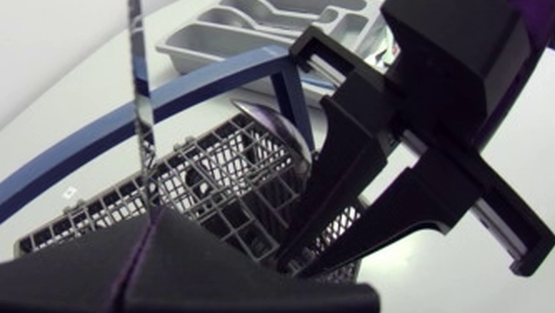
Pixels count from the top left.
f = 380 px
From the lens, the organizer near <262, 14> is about sixty-seven centimetres away.
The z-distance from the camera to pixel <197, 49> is sixty-two centimetres.
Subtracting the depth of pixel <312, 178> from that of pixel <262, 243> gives five centimetres.
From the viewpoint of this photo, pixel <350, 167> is sixteen centimetres away.
